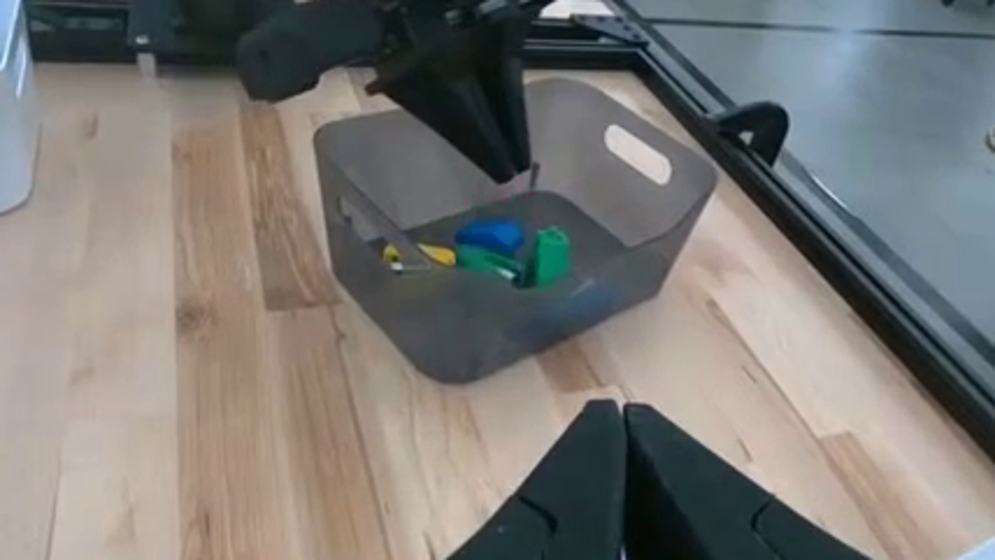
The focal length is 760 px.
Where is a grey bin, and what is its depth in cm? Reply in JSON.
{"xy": [405, 191], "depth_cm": 45.2}
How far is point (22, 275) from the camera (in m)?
0.382
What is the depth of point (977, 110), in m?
3.346
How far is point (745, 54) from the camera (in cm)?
338.0
